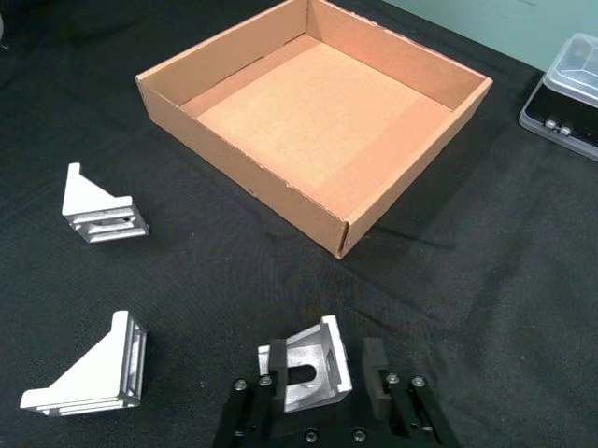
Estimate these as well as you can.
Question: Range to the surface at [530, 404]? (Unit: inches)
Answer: approx. 8 inches

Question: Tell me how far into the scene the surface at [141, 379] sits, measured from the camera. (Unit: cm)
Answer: approx. 19 centimetres

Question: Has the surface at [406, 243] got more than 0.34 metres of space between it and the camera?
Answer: no

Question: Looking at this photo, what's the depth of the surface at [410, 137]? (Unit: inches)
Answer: approx. 12 inches

